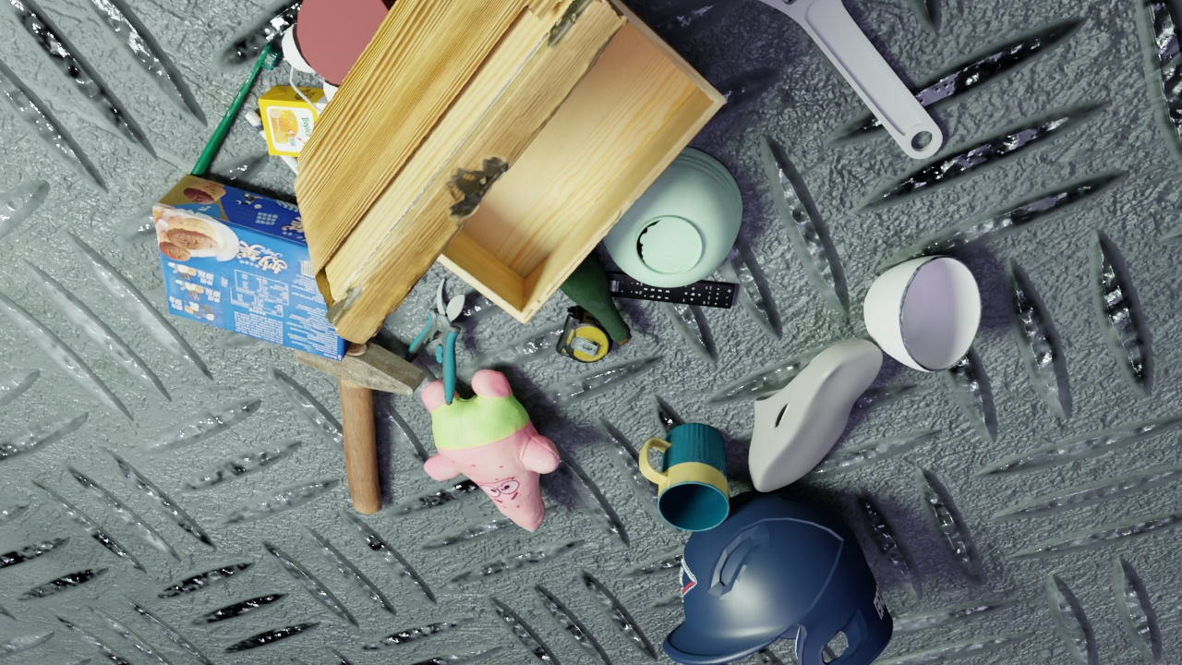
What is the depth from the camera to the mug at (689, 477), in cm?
101.9
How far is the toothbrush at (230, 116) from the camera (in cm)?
86.6
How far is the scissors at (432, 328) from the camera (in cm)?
99.2
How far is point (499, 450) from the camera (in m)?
1.00
